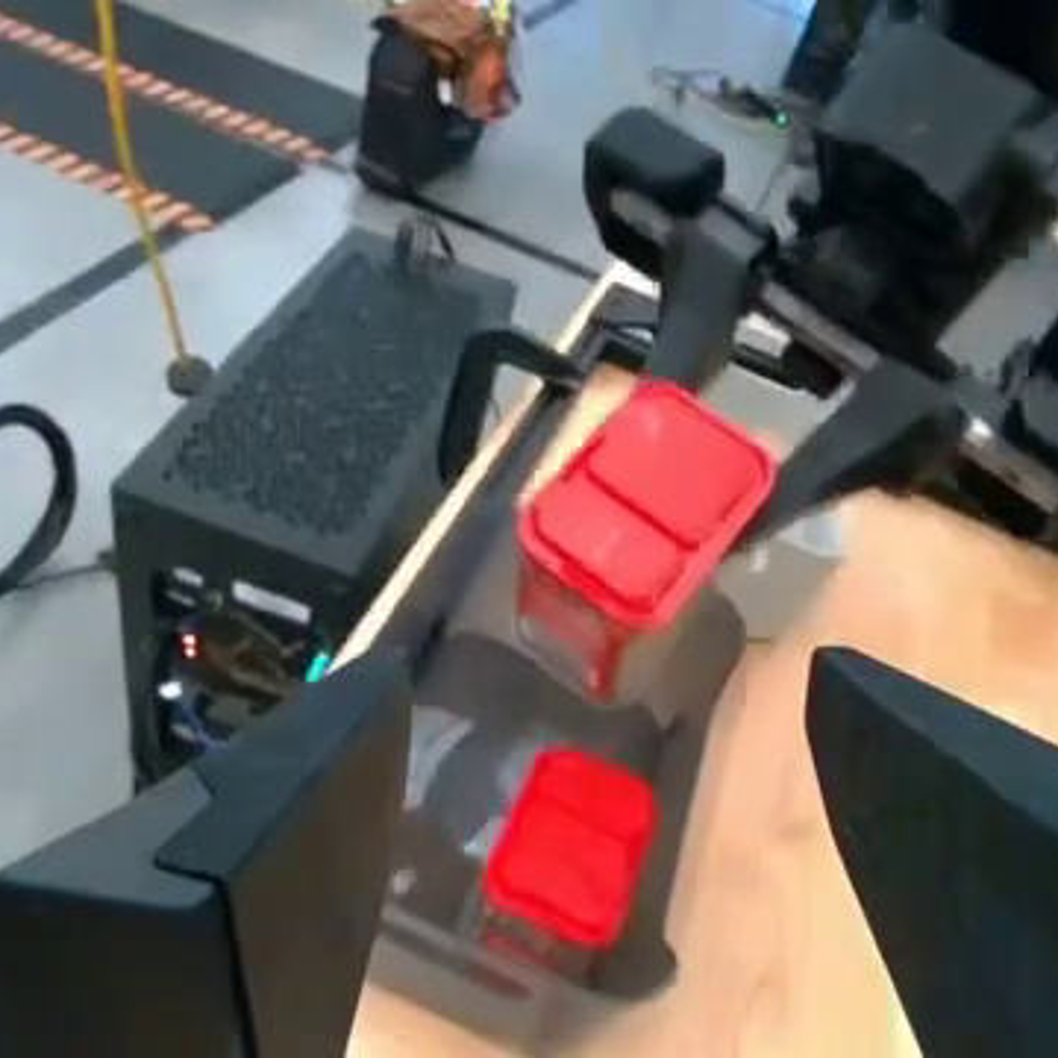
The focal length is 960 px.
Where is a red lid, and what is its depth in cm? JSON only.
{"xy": [565, 862], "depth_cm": 31.2}
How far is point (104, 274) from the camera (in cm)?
204.2
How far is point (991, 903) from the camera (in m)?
0.072
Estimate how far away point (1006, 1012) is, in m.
0.071
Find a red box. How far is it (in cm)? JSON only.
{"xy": [633, 524], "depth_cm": 24.7}
